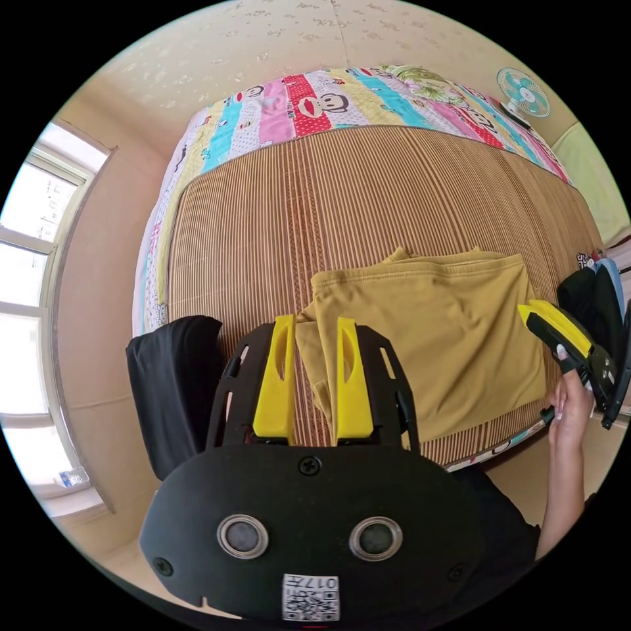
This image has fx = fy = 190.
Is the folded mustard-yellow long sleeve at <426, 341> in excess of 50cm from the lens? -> No.
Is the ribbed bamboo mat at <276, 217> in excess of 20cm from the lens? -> Yes.
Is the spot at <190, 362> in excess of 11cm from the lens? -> Yes.
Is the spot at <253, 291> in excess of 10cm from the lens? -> Yes.
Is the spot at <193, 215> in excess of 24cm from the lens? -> Yes.
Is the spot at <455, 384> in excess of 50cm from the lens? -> No.
